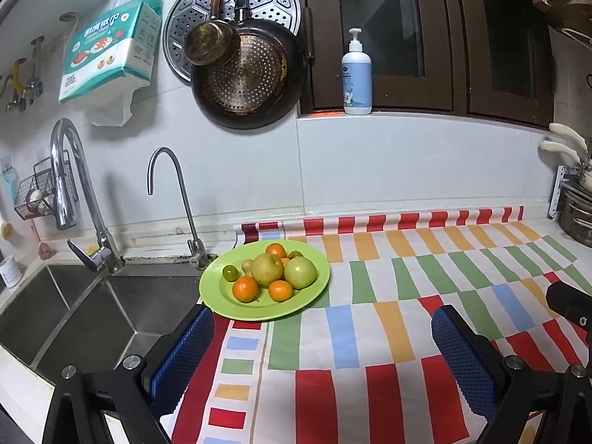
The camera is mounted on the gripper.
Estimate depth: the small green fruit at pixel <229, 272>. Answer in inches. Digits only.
16.6

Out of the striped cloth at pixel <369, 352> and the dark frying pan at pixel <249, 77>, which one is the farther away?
dark frying pan

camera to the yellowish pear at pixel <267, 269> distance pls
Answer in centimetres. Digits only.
38.0

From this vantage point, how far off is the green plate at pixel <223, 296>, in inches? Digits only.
15.3

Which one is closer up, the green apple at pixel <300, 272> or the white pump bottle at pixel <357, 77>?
green apple

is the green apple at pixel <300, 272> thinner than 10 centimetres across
Yes.

